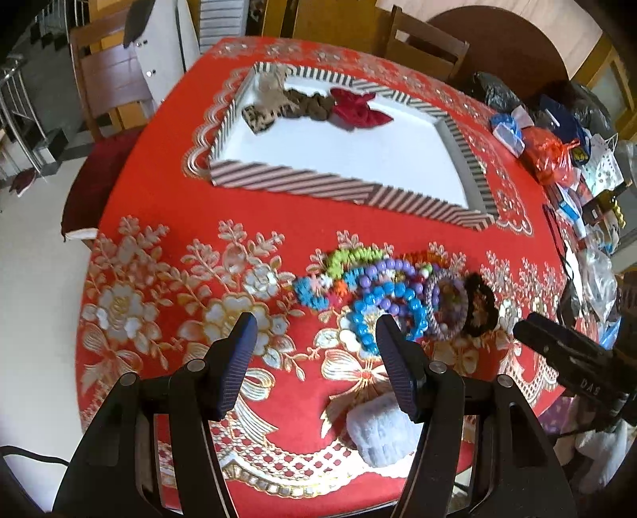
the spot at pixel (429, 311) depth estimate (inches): 7.4
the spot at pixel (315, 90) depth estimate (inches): 12.1
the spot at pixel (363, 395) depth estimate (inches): 6.6
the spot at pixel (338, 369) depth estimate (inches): 6.8
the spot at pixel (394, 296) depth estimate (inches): 7.9
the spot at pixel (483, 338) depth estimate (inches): 8.4
